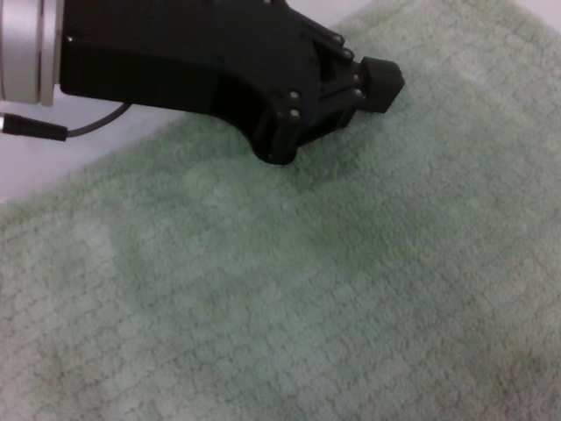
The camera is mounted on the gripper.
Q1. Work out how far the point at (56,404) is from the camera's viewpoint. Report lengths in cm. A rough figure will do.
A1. 21

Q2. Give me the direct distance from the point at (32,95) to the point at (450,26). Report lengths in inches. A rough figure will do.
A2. 8

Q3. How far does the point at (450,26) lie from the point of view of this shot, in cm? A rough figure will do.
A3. 29

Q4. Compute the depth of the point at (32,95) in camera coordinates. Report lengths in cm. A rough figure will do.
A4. 17

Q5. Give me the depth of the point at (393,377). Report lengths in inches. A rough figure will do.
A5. 8

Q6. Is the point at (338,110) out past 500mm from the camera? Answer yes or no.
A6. No.

